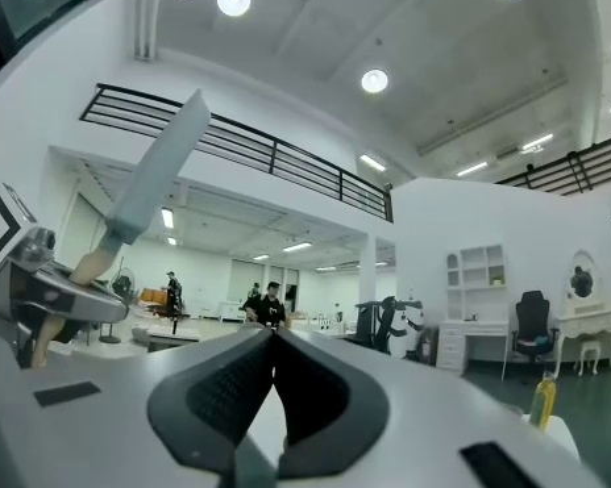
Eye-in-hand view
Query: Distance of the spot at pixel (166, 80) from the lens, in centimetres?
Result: About 241.4 cm.
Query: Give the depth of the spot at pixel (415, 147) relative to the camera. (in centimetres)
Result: About 611.8 cm.
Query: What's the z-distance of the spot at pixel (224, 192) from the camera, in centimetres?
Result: About 254.5 cm.
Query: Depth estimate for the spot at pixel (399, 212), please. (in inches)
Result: About 167.0 in.
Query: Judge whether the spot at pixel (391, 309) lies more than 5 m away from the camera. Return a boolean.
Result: False
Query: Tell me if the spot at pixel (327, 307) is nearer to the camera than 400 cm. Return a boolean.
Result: False
